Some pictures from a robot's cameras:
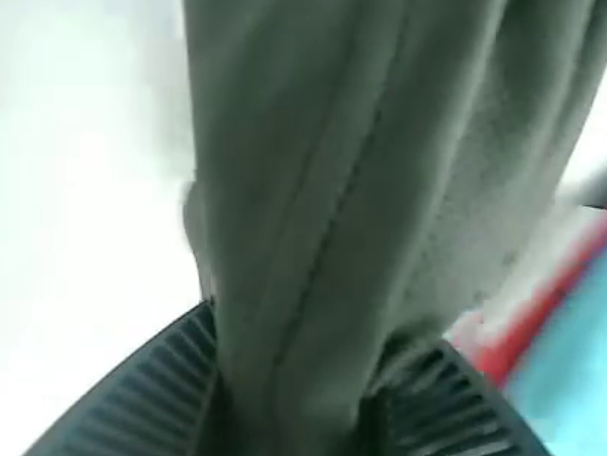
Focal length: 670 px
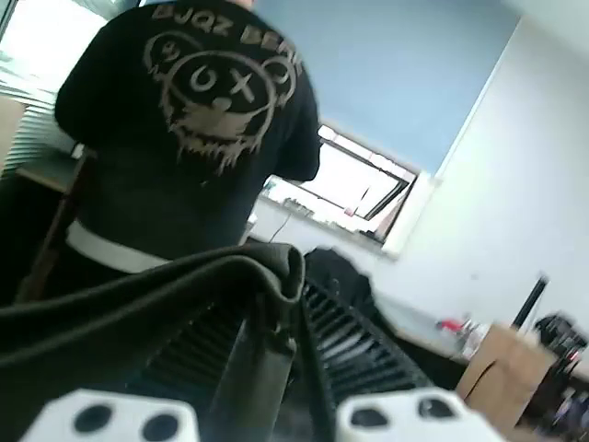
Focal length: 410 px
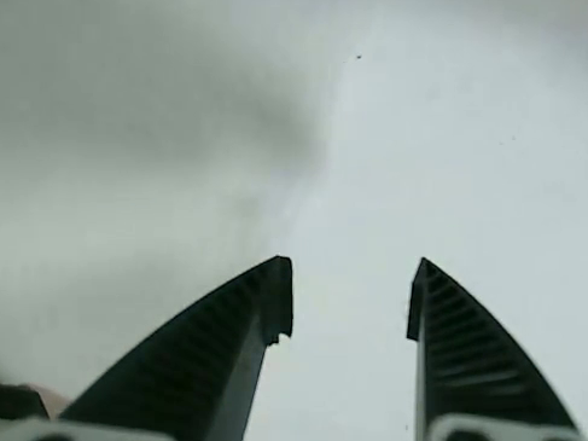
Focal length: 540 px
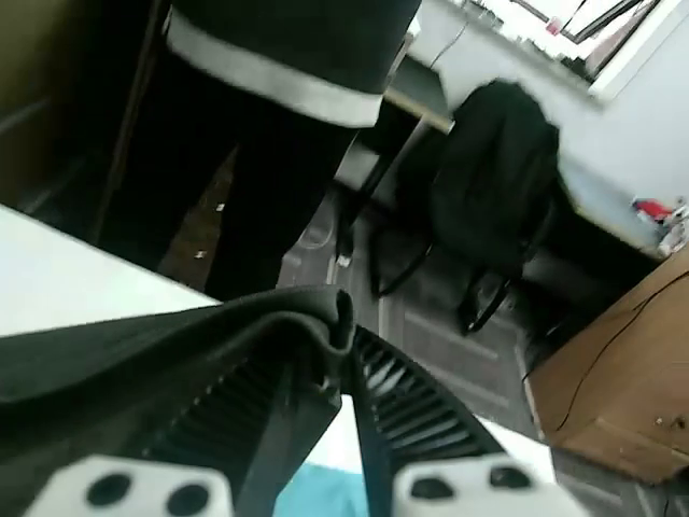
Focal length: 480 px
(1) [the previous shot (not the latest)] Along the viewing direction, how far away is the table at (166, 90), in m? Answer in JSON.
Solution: {"value_m": 0.142}
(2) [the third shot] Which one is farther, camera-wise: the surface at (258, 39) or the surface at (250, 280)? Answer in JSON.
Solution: {"value": "surface at (258, 39)"}
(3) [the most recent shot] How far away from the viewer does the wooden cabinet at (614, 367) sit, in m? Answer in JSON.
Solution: {"value_m": 1.705}
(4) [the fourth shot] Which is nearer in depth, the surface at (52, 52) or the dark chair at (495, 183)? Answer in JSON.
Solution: {"value": "surface at (52, 52)"}
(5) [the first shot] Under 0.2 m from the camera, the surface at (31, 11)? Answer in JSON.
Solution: {"value": false}
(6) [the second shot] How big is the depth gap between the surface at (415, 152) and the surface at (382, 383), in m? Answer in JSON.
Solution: {"value_m": 2.189}
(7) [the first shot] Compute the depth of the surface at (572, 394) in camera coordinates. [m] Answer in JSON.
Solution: {"value_m": 0.218}
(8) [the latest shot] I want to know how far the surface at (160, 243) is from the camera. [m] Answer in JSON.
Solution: {"value_m": 1.120}
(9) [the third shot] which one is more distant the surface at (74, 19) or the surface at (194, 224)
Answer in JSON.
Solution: {"value": "surface at (194, 224)"}
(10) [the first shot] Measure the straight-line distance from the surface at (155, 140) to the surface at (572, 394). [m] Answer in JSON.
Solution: {"value_m": 0.179}
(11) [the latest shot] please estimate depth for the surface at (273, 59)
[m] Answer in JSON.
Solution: {"value_m": 0.783}
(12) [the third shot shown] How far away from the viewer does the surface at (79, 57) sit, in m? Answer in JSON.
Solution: {"value_m": 0.136}
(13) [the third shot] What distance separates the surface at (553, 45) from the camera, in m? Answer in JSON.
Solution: {"value_m": 0.154}
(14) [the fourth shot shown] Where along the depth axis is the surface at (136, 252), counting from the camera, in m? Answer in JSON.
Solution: {"value_m": 1.107}
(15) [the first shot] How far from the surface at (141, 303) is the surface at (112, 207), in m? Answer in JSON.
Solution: {"value_m": 0.041}
